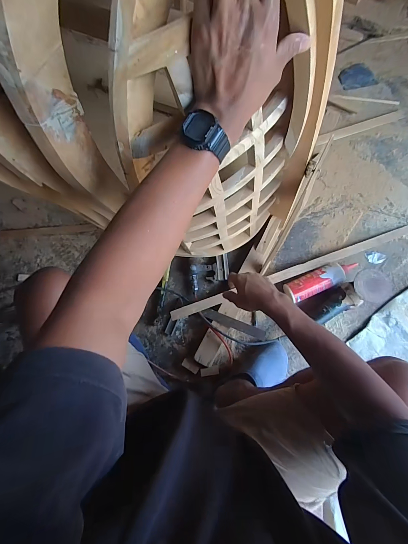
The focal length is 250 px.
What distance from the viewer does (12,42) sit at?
22.5cm

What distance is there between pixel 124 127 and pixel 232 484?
1.411 ft

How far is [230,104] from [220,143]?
0.042 meters

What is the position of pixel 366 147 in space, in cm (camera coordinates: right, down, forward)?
(60.2, -46.3, 87.9)

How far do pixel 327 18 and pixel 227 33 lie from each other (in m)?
0.138

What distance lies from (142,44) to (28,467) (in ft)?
1.143

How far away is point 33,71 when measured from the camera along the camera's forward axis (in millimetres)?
251

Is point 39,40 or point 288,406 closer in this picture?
point 39,40

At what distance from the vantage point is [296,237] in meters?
0.839

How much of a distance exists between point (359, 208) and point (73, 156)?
2.847 ft

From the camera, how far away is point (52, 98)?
280 millimetres

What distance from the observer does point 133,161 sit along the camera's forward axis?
1.069 feet

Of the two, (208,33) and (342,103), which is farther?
(342,103)

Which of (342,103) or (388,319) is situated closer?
(388,319)

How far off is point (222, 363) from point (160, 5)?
779 millimetres

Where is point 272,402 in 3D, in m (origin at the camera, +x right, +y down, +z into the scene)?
(0.133, 0.246, 0.491)

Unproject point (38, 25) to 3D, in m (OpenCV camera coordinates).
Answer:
(-0.157, -0.234, 0.234)

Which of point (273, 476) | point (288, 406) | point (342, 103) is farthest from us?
point (342, 103)

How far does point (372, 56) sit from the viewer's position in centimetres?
94.5

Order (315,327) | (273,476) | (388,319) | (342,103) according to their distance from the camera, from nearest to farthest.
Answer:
(273,476)
(315,327)
(388,319)
(342,103)

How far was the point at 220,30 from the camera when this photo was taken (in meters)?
0.219

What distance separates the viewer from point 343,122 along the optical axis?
89.3 cm

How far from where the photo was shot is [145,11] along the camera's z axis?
22.8 cm
